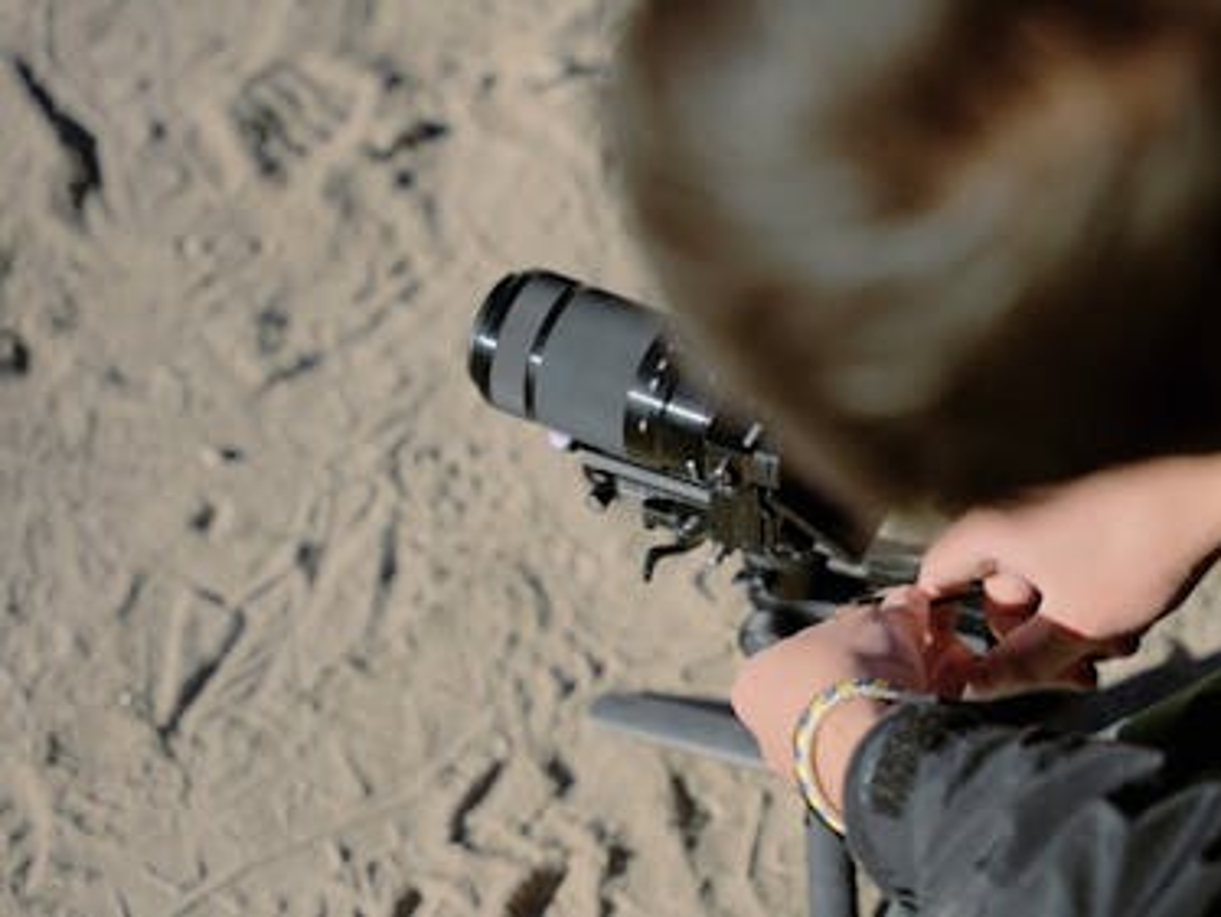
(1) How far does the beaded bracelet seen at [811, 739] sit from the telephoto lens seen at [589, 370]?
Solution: Straight line: 21.4 centimeters.
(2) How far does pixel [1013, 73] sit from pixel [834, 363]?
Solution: Straight line: 11.1 centimeters.
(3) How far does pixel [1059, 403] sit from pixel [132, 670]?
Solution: Straight line: 101.1 centimeters.
